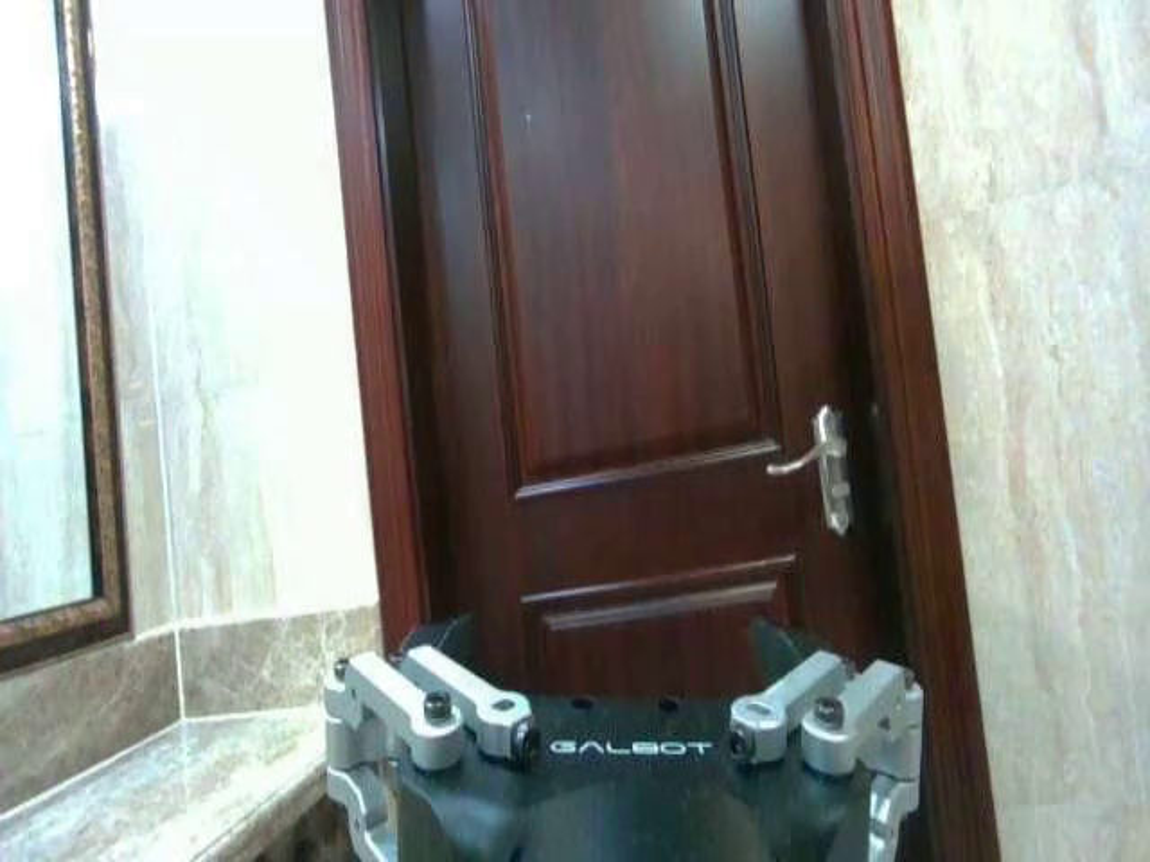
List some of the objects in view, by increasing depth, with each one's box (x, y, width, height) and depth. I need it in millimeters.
- silver door handle: [767, 406, 87, 129]; 878 mm
- dark brown wooden door: [402, 0, 477, 695]; 974 mm
- brown framed mirror: [0, 0, 129, 672]; 1003 mm

